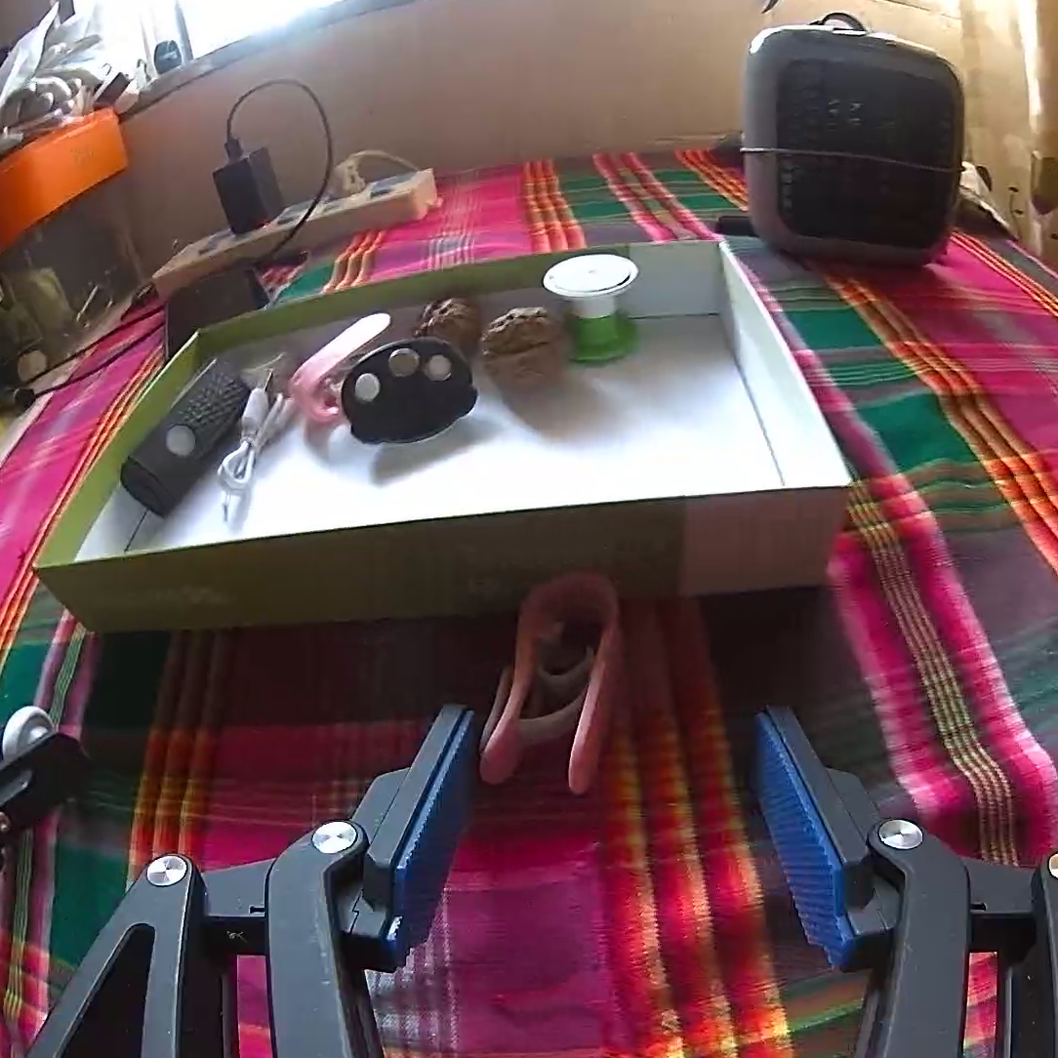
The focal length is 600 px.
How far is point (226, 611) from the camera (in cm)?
14.3
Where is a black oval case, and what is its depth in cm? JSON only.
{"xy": [400, 394], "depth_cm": 18.9}
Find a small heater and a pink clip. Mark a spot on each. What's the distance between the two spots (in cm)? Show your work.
Small heater: pixel (850, 116), depth ≈ 21.1 cm
Pink clip: pixel (579, 596), depth ≈ 13.9 cm
Difference across the image ≈ 25.5 cm
Depth difference = 21.1 − 13.9 = 7.2 cm
Straight-line distance = √(difference across the image² + depth difference²) = √(25.5² + 7.2²) = 26.5 cm
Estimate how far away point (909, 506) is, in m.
0.164
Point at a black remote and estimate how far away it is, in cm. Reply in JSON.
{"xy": [173, 456], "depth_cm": 17.8}
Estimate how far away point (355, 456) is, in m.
0.194
